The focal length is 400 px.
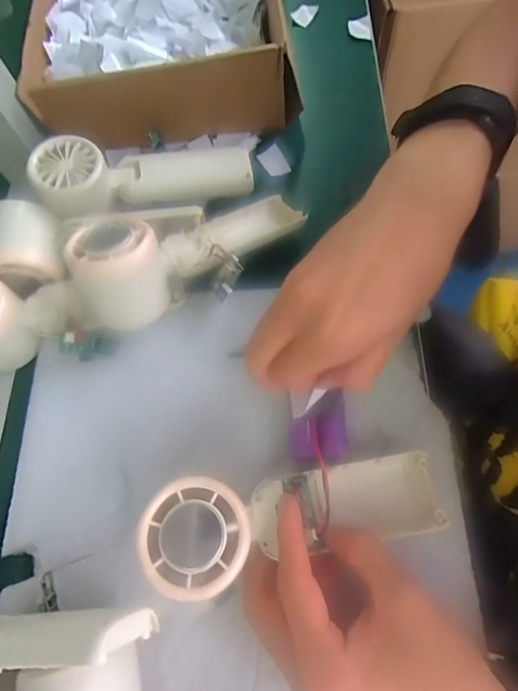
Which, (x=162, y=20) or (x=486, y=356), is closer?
(x=486, y=356)

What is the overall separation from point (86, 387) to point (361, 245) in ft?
0.68

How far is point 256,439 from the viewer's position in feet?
0.87

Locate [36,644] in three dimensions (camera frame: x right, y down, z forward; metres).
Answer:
(-0.100, 0.134, 0.182)

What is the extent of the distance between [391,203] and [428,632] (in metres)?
0.20

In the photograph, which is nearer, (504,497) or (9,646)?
(9,646)

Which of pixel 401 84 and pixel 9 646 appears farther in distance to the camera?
pixel 401 84

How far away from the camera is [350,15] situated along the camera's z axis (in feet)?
1.33

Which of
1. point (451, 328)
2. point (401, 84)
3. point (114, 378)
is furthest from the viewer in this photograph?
point (401, 84)

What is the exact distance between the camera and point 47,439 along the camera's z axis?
27.4 centimetres

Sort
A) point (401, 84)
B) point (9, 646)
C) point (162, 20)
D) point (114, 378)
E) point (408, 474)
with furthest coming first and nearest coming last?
point (401, 84), point (162, 20), point (114, 378), point (408, 474), point (9, 646)

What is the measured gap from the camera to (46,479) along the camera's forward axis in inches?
10.49

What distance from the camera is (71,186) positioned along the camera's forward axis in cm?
29.3

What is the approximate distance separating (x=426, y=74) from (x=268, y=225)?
51.7cm

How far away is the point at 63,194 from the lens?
0.29 metres

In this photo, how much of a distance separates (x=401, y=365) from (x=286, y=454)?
0.332 ft

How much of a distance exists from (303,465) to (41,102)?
0.33m

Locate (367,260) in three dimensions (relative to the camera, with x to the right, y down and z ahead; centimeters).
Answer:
(5.0, -4.0, 18.9)

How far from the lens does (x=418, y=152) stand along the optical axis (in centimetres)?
20.6

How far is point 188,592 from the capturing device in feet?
0.62

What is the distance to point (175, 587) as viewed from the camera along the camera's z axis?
19.2 centimetres

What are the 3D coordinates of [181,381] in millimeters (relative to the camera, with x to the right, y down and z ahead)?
(-54, 25, 284)
